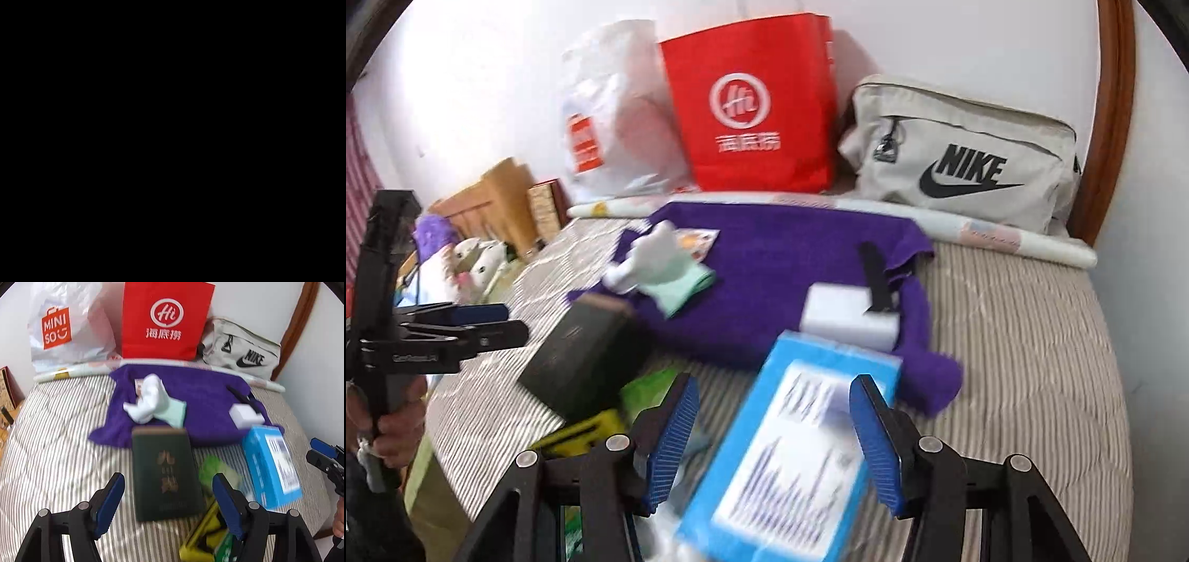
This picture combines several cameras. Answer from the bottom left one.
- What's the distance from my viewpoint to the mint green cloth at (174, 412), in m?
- 0.284 meters
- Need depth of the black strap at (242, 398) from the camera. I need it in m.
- 0.365 meters
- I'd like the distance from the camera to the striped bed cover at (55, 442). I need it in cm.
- 21.6 centimeters
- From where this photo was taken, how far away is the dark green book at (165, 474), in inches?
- 6.4 inches
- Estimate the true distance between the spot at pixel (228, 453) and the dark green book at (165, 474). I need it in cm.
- 16.4 centimeters
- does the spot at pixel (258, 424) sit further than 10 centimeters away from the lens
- yes
